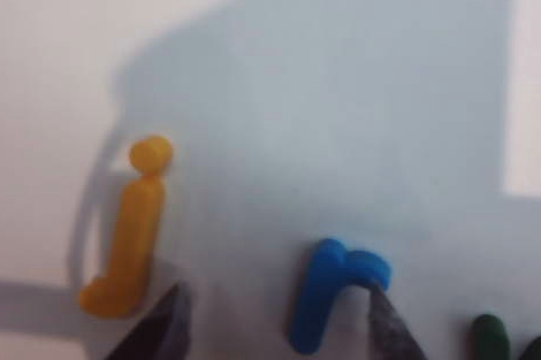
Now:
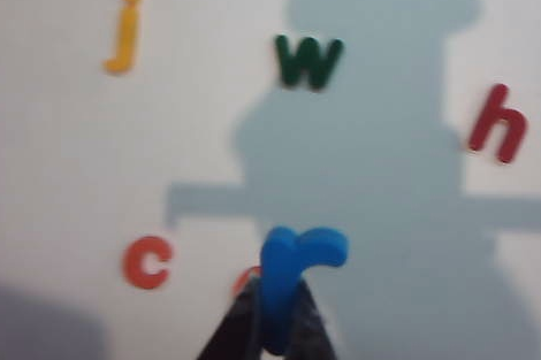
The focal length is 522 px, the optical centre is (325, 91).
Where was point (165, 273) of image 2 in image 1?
out of view
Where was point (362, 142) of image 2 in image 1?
out of view
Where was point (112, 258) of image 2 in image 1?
out of view
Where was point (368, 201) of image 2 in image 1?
out of view
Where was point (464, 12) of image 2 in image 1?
out of view
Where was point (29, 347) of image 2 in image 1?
out of view
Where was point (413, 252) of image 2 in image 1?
out of view
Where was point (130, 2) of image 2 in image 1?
[138, 160]
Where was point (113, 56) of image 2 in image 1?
[88, 269]
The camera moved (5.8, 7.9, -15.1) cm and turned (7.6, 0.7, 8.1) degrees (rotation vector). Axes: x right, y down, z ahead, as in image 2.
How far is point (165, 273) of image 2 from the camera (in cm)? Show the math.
In image 1: out of view, so can't triangulate
Depth ≈ 25.3 cm
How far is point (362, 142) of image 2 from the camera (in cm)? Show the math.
In image 1: out of view, so can't triangulate
Depth ≈ 24.3 cm
